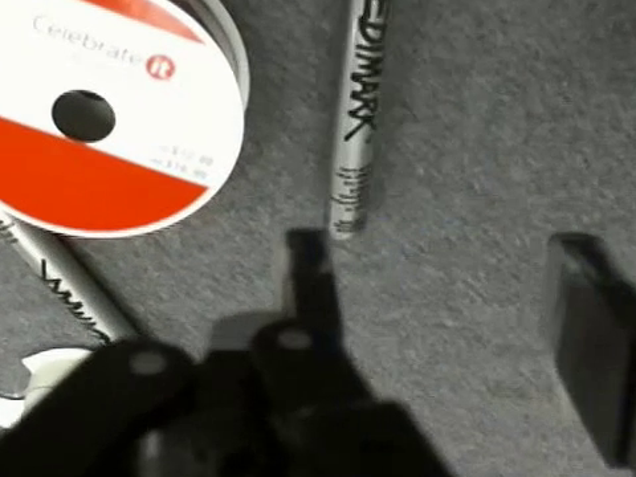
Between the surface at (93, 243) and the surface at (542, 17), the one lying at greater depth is the surface at (93, 243).
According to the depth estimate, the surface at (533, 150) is thirty-three centimetres from the camera.
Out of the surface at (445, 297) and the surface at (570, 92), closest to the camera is the surface at (570, 92).
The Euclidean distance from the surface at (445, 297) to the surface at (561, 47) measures eleven centimetres.
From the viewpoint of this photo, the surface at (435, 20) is thirty centimetres away.
